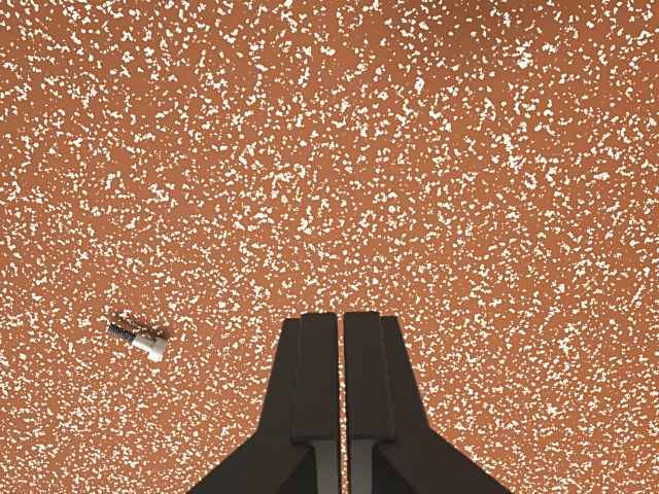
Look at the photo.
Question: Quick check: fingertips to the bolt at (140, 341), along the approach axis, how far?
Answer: Roughly 9.3 centimeters.

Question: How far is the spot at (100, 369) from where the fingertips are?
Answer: My estimate: 16.9 centimeters.

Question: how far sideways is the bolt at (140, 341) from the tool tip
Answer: Should be 7.9 centimeters left.

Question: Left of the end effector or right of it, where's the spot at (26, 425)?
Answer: Left, no doubt.

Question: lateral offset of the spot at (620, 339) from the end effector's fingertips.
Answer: Something like 11.5 centimeters right.

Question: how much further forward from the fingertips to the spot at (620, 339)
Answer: 9.3 centimeters more.

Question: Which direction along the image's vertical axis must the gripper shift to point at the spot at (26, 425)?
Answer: Down, in its own frame.

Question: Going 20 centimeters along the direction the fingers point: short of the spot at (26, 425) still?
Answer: Nope.

